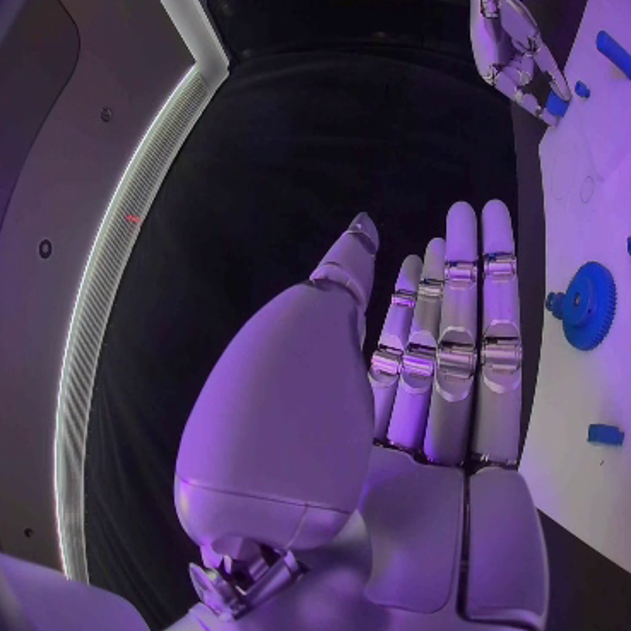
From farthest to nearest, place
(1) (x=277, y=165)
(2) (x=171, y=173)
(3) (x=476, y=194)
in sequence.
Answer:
(2) (x=171, y=173) > (1) (x=277, y=165) > (3) (x=476, y=194)

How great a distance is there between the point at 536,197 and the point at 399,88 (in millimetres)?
638

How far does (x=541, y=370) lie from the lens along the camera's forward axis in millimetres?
158

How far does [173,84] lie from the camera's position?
867mm

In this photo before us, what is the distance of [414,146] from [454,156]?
0.116 meters

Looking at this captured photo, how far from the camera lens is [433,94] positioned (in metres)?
0.581

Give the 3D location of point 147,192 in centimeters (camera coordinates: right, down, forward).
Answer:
(-82.1, -46.5, 92.7)

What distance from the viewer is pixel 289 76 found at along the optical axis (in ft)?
2.554

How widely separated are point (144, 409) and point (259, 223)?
0.654m

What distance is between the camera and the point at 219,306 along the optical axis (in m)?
0.666

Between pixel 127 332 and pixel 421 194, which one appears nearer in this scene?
pixel 421 194

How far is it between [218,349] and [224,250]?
0.243m

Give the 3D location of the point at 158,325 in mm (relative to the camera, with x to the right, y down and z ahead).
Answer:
(-561, 31, 742)

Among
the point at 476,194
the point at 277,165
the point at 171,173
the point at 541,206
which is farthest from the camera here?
the point at 171,173

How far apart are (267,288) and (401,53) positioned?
2.852ft

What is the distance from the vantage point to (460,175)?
514 mm

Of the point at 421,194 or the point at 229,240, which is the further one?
the point at 229,240

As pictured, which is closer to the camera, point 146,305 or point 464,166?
point 464,166

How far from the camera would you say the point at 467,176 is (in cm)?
50.8

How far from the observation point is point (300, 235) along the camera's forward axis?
0.624 meters

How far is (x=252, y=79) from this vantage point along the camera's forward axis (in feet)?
2.821

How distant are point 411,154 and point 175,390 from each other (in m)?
0.904

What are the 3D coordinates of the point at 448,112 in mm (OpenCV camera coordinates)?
(408, -518, 556)
